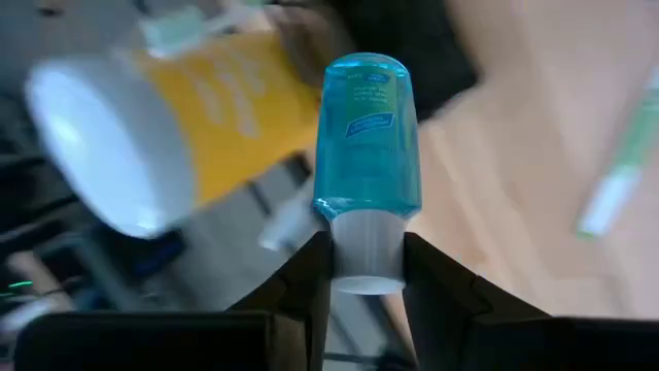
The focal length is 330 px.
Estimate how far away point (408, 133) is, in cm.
10.8
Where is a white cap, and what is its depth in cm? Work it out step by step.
Pixel: (367, 230)
Edges: (369, 209), (369, 294)
Span in pixels = 294 - 209 = 85 px
Actual span ≈ 2.5 cm
Depth = focal length * actual span / span in pixels = 330 * 2.5 / 85 = 9.7 cm
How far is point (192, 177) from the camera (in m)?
0.18
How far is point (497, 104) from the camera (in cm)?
25.7
